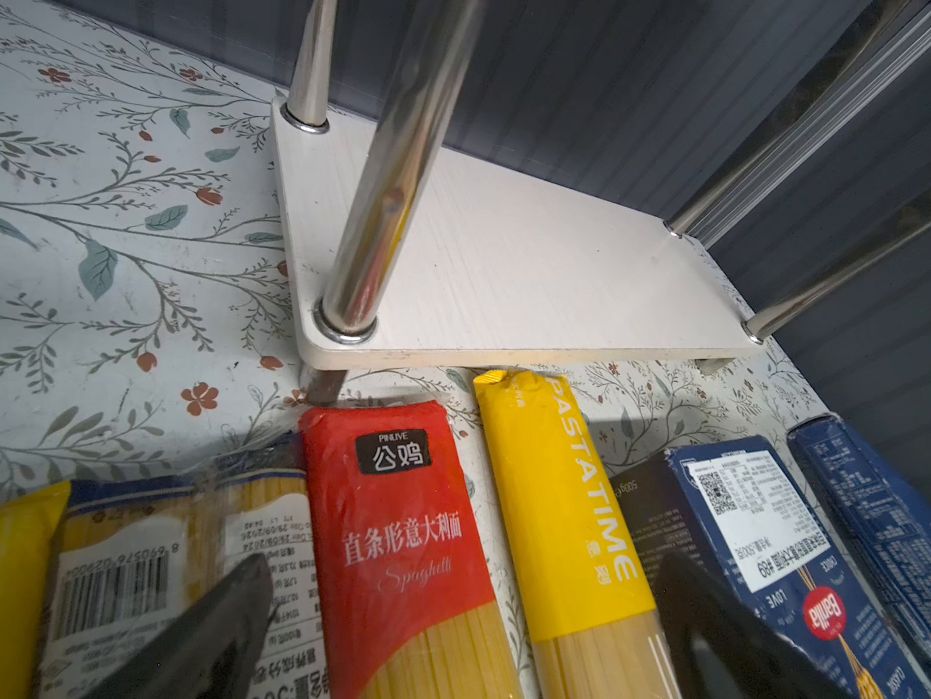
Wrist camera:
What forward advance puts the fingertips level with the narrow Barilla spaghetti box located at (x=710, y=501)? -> 10.3 centimeters.
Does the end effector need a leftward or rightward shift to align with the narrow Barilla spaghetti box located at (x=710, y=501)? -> Right.
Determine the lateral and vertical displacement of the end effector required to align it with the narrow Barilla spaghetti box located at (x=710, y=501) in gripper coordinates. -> Right by 14.4 centimeters and down by 8.8 centimeters.
